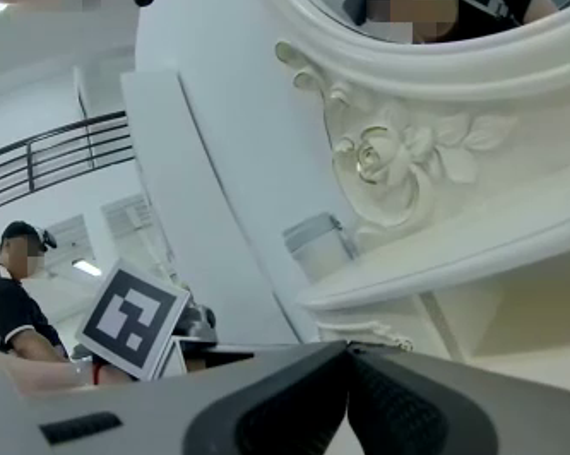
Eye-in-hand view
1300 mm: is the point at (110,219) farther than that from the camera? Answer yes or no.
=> Yes.
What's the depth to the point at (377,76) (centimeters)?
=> 22.0 cm, roughly.
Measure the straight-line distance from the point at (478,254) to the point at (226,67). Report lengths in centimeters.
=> roughly 75.4 cm
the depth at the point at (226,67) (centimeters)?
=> Roughly 64.7 cm.
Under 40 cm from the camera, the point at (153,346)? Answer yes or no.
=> Yes.
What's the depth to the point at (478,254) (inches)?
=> I'd say 3.9 in.
